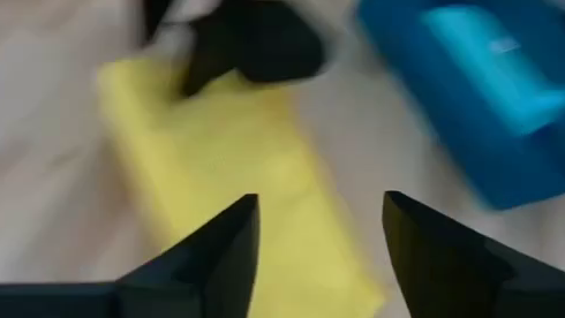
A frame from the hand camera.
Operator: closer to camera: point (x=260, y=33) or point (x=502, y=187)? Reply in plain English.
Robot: I'd say point (x=260, y=33).
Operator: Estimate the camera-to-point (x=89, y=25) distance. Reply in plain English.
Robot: It's 26.6 cm away.
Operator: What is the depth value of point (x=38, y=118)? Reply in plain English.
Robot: 22.3 cm.
